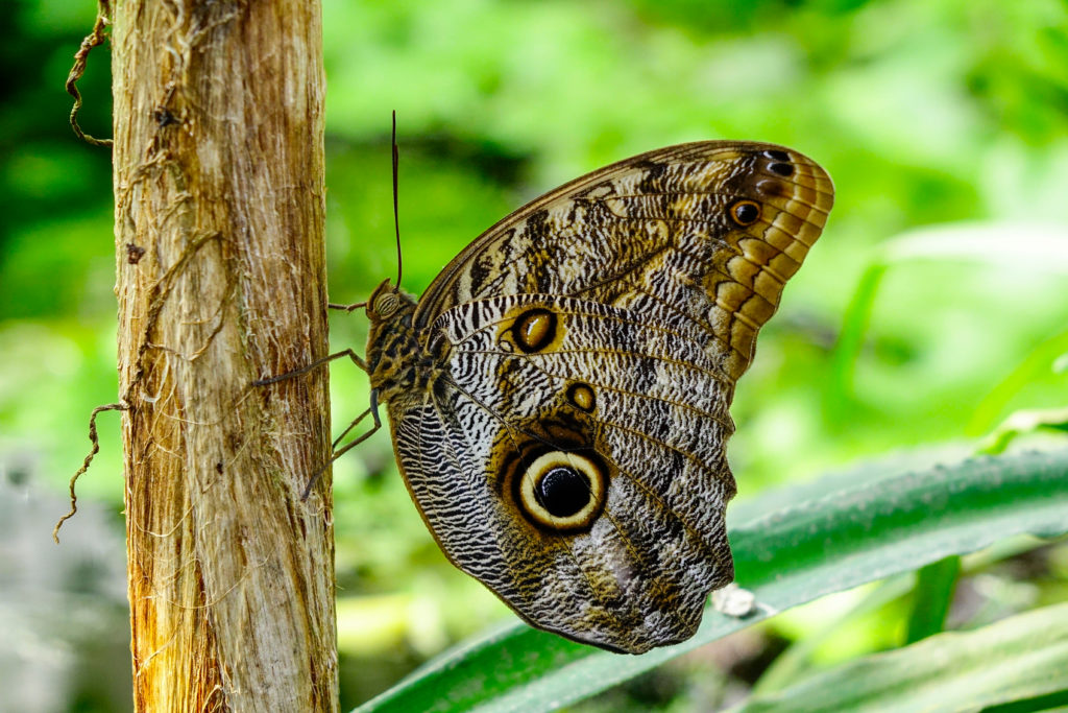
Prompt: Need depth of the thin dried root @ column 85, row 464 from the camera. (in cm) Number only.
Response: 18.5

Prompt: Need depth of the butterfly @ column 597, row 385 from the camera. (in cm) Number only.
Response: 22.4

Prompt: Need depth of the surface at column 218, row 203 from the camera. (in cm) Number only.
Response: 17.8

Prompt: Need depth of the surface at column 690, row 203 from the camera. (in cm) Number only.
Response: 21.8

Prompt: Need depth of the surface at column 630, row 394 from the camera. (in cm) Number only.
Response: 22.4

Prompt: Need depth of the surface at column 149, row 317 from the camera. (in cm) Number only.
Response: 17.9

